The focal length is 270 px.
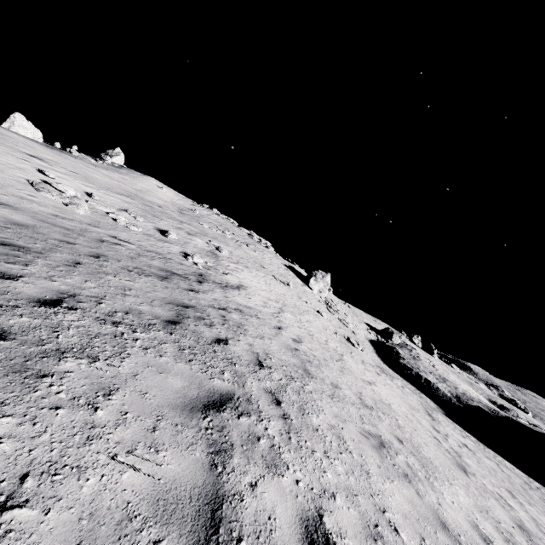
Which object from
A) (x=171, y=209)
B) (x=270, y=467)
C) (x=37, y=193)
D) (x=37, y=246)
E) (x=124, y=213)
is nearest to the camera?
(x=270, y=467)

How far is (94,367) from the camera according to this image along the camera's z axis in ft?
11.3

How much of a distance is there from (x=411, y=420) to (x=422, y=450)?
325 cm

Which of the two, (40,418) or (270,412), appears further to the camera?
(270,412)

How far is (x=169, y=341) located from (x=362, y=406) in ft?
19.3

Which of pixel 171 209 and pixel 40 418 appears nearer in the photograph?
pixel 40 418

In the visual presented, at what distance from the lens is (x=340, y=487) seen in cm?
366

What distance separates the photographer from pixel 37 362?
3076 millimetres

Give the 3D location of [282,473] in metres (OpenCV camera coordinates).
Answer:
(0.12, 2.47, 3.35)

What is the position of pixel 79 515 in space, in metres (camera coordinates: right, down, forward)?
(-1.37, 1.73, 1.94)

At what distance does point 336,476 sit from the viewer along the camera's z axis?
385 centimetres

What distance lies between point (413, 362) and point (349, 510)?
91.8ft

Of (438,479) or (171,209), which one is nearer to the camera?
(438,479)

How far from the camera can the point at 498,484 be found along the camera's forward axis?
29.5 ft

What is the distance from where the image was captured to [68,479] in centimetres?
212

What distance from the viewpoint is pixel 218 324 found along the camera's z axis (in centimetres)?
761

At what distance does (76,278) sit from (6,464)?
4.61m

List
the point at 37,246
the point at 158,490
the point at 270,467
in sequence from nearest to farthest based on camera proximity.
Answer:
the point at 158,490, the point at 270,467, the point at 37,246

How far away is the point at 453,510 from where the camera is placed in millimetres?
4938

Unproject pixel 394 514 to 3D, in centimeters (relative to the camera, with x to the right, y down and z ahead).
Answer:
(170, 336, 378)

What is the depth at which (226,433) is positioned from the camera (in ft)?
11.6

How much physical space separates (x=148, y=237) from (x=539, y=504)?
2061cm

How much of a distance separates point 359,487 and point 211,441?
2.35 meters
